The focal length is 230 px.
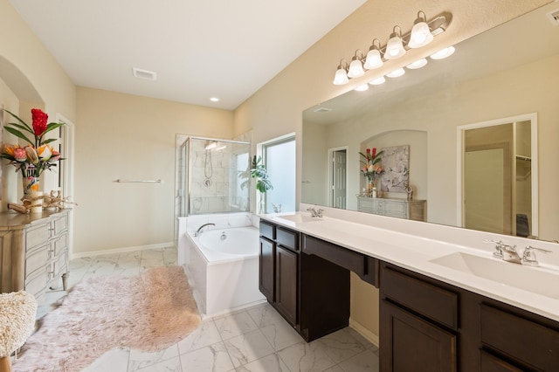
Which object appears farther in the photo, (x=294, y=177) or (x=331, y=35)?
(x=294, y=177)

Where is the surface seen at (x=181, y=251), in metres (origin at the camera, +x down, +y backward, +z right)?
(0.93, -3.28, -1.39)

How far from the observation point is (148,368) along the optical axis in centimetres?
151

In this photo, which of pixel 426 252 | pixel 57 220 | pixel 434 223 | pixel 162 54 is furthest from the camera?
pixel 162 54

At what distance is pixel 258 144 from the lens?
11.4ft

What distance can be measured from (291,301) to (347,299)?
511 mm

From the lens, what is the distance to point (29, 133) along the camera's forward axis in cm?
235

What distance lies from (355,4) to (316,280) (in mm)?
2172

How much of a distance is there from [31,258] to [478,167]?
2.93 meters

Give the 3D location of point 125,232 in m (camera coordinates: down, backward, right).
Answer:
(0.78, -3.85, -2.57)

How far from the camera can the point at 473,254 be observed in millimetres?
1111

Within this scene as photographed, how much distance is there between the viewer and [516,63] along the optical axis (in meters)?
1.08

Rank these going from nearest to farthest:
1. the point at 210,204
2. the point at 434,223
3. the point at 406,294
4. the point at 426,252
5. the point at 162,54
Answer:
the point at 406,294 → the point at 426,252 → the point at 434,223 → the point at 162,54 → the point at 210,204

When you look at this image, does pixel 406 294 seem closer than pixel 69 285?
Yes

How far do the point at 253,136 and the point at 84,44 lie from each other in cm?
217

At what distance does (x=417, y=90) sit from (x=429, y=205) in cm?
73

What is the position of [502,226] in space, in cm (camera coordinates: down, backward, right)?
(20, -113, 109)

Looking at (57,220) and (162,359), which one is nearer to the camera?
(162,359)

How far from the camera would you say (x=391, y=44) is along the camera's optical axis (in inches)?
57.6

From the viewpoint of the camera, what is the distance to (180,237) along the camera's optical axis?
3.26 m

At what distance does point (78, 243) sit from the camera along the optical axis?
3.56 meters

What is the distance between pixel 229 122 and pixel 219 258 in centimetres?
313

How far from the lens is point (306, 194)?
2.47 metres
